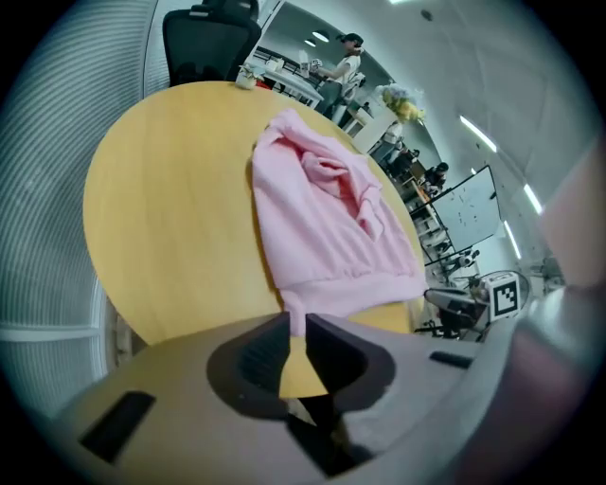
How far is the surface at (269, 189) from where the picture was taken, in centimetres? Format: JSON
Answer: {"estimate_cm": 16.3}
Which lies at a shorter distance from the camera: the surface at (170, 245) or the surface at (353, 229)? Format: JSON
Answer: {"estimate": "surface at (170, 245)"}
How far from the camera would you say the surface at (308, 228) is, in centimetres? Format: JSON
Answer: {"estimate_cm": 15.5}
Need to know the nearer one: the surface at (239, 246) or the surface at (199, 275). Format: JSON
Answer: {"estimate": "surface at (199, 275)"}
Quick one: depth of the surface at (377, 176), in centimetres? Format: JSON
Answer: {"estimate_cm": 54.4}
